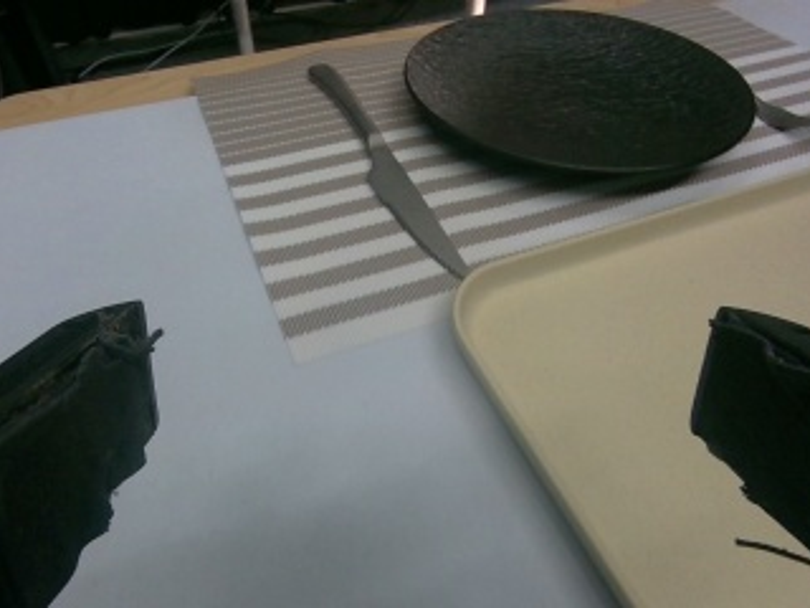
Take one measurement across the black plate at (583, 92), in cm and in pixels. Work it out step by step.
Physical size ≈ 20.4 cm
Opposite edges: (405, 75), (752, 106)
Size in pixels = √((752 - 405)² + (106 - 75)²) = 348 px
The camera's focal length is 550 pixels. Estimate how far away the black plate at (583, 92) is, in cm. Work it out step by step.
Distance from the camera = focal length × physical size / size in pixels = 550 × 20.4 / 348 = 32.2 cm
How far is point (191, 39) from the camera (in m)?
1.85
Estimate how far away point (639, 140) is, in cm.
31.3
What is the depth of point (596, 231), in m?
0.25
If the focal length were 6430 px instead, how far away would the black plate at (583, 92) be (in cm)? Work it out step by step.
Distance from the camera = focal length × physical size / size in pixels = 6430 × 20.4 / 348 = 376.9 cm
